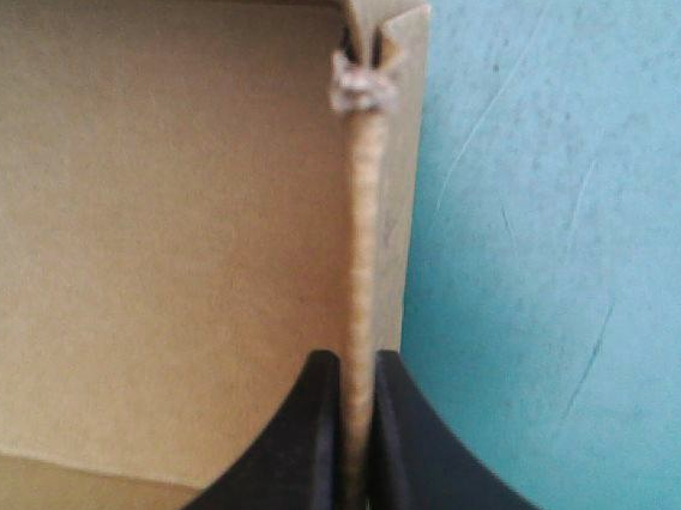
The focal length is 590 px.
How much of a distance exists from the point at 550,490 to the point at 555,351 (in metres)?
0.049

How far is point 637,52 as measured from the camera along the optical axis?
8.04 inches

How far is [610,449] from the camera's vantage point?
209 millimetres

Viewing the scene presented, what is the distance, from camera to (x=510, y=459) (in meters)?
0.215

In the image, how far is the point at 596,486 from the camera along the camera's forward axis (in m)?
0.210

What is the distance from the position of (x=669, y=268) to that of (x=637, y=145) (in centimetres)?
4.4

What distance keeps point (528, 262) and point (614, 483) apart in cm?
8.2

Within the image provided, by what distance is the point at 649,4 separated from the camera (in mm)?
203

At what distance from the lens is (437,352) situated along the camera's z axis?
219mm

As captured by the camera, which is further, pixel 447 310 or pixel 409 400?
pixel 447 310

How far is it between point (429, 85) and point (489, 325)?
9.0 cm

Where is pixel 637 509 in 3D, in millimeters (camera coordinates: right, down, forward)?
(103, 88, 208)

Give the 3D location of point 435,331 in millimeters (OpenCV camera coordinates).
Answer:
(35, 28, 218)

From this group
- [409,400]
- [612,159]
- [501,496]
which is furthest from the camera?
[612,159]

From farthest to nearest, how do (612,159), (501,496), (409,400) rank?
(612,159) → (409,400) → (501,496)

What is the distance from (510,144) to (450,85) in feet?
0.100

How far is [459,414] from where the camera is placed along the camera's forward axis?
0.714 feet

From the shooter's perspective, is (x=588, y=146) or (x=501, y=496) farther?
(x=588, y=146)

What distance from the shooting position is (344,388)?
0.102 metres

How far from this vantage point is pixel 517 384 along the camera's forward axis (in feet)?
0.702

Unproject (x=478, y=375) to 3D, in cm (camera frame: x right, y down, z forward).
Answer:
(5.0, 4.4, 21.6)

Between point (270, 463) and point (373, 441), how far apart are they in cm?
2.1

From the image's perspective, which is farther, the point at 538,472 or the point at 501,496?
the point at 538,472
